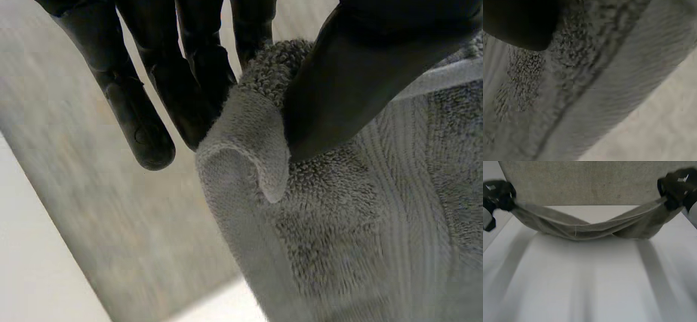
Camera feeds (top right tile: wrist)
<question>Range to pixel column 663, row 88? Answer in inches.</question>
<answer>Maybe 25.2 in.</answer>
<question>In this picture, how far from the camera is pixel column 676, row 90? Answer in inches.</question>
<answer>Pixel column 676, row 90 sits about 24.9 in away.</answer>
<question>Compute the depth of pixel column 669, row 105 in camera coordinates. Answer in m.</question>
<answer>Its depth is about 0.638 m.</answer>
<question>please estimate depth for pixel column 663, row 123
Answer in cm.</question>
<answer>I'd say 64.2 cm.</answer>
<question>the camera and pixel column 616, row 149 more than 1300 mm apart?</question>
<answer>No</answer>
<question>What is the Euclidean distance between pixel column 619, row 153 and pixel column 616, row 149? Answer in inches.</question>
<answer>Estimated: 0.5 in.</answer>
